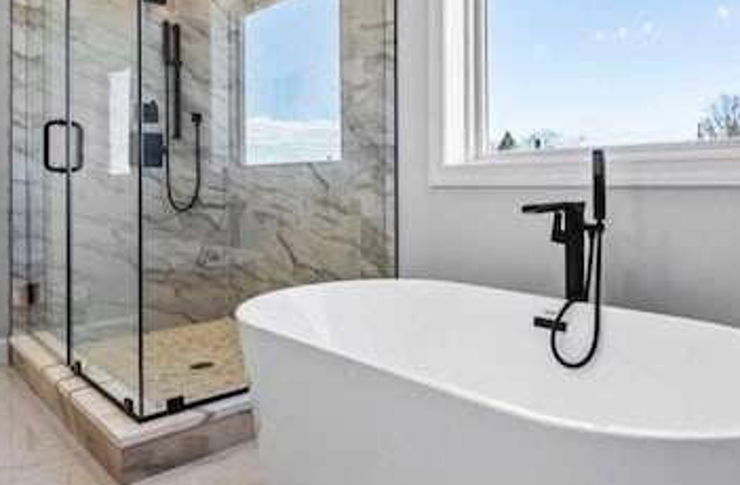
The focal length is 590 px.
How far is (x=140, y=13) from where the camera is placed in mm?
2640

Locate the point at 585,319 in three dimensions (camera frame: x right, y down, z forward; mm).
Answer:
(614, 218, 1601)

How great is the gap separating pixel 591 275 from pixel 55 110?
105 inches

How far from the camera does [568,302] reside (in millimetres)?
1627

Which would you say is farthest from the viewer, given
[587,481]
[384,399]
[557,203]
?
[557,203]

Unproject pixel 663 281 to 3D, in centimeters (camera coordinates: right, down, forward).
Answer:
(88, 12, 164)

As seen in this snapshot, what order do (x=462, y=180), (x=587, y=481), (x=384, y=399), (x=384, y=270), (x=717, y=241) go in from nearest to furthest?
(x=587, y=481)
(x=384, y=399)
(x=717, y=241)
(x=462, y=180)
(x=384, y=270)

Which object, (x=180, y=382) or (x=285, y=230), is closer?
(x=180, y=382)

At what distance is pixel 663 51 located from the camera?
5.84 ft

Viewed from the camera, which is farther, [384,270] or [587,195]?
[384,270]

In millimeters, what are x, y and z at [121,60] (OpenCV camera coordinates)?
(-1033, -793, 2703)

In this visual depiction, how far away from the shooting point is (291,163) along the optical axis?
3100 mm

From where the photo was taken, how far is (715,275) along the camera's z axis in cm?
150

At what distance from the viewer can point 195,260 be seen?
3.15 meters

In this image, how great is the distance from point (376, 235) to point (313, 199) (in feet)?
1.56

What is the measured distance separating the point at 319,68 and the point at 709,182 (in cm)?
199

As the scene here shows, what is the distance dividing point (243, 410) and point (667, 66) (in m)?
1.93

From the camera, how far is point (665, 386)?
55.3 inches

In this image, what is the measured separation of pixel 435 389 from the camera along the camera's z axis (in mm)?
1070

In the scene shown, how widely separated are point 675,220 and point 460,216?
2.85ft

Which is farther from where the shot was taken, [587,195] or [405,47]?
[405,47]

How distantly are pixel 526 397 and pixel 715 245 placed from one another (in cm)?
71

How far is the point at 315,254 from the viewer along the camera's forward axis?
2.96 meters
